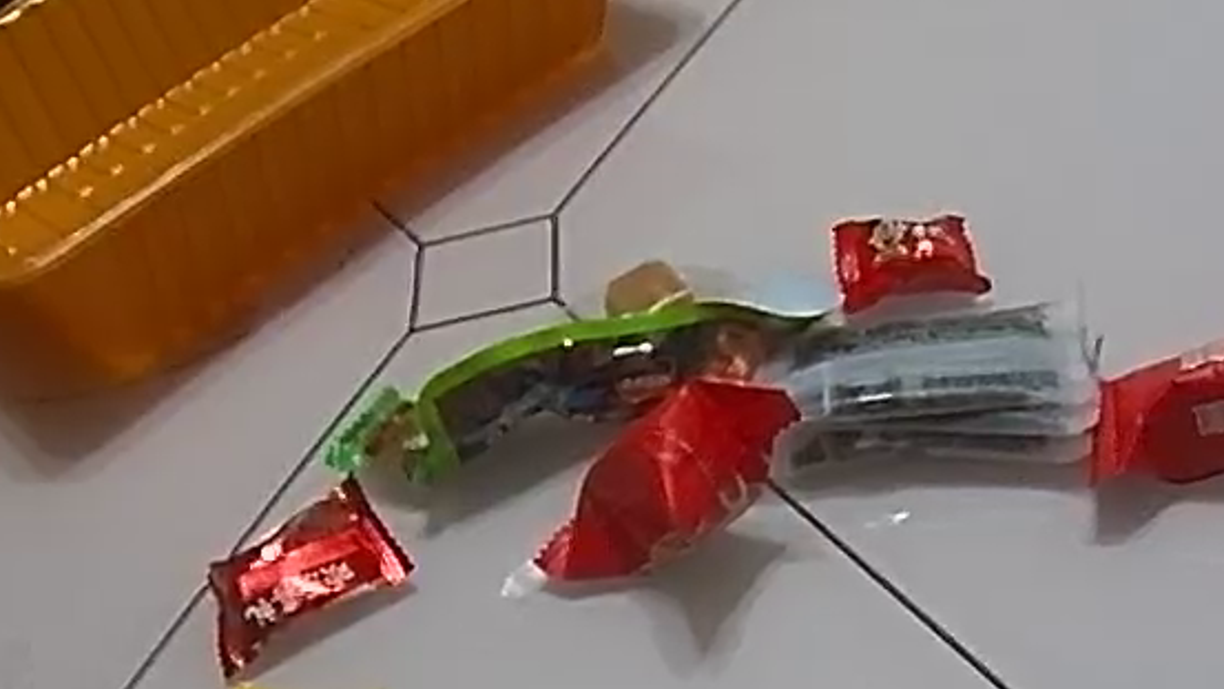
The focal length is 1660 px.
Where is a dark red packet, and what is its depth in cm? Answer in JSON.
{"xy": [304, 574], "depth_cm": 41.5}
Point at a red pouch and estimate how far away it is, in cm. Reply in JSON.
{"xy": [669, 484], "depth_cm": 36.5}
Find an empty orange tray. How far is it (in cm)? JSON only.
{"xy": [178, 9], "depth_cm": 63.3}
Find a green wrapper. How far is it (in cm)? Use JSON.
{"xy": [563, 382], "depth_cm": 42.5}
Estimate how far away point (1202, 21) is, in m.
0.532
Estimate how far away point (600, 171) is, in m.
0.538
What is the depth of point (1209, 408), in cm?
37.2
